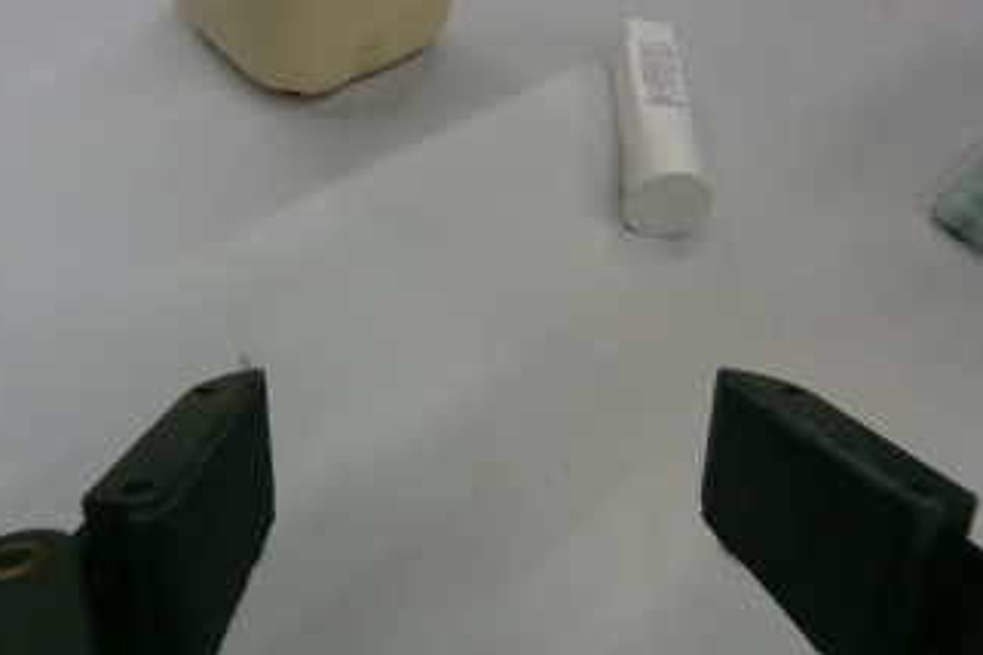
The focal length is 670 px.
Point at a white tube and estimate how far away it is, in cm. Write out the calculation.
Location: (666, 188)
Opposite edges: (620, 129), (690, 124)
Size in the image = √((690 − 620)² + (129 − 124)²) = 70 px
Physical size ≈ 2.2 cm
Depth = focal length × physical size / size in the image = 670 × 2.2 / 70 = 21.1 cm
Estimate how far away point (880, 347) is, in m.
0.207
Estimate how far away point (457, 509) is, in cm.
16.3
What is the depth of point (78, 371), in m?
0.169
